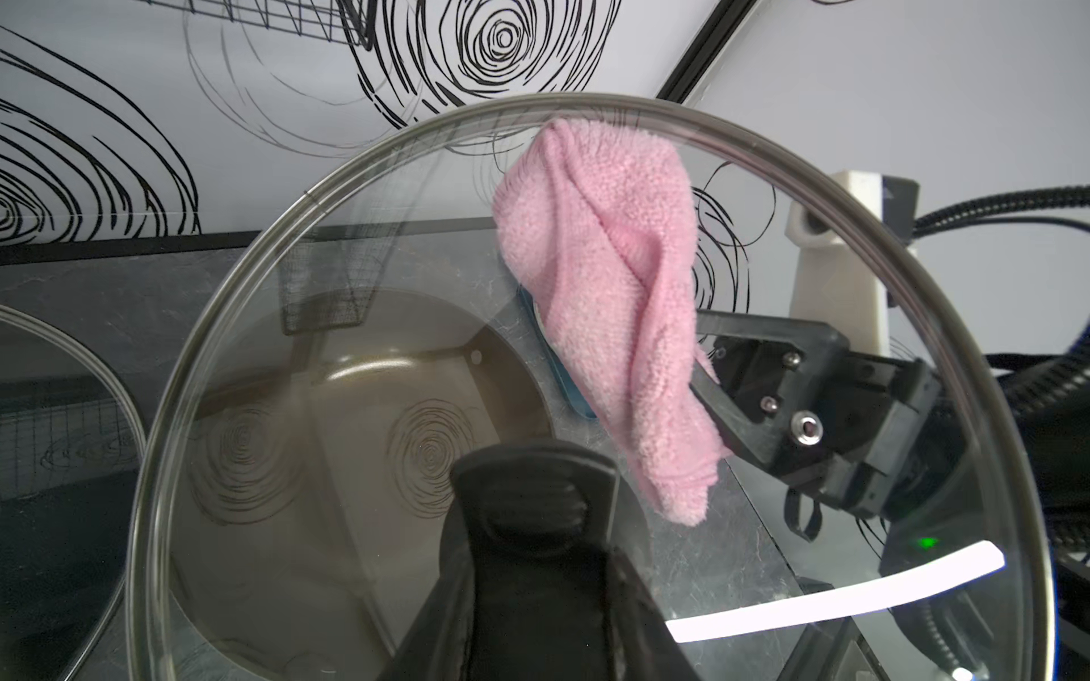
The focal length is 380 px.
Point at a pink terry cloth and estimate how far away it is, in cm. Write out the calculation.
Location: (592, 206)
Edges: (581, 120), (627, 454)
Span in pixels = sqrt((627 - 581)**2 + (454 - 120)**2) = 337 px
Real span ~ 12.7 cm
Distance = focal length * real span / span in pixels = 380 * 12.7 / 337 = 14.3 cm
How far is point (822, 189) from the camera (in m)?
0.14
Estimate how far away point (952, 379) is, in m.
0.13
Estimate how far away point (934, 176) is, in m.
0.42
